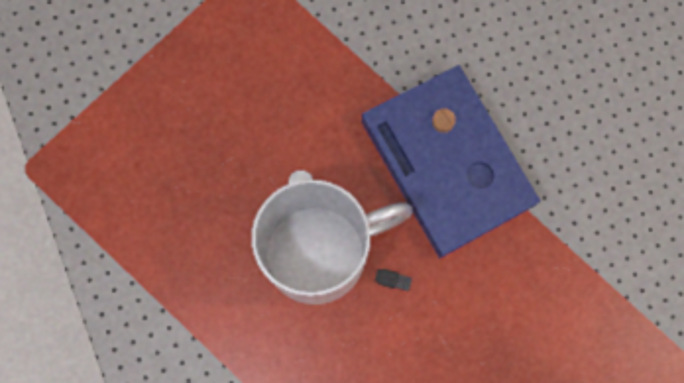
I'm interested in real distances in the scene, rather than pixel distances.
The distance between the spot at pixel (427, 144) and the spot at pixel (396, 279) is 12.1 cm.
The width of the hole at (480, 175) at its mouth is 2.4 cm.
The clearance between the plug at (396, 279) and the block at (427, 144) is 3.0 cm.
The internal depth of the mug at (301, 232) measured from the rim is 8.5 cm.
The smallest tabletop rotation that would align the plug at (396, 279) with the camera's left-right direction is 16 deg.
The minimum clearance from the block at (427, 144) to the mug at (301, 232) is 1.6 cm.
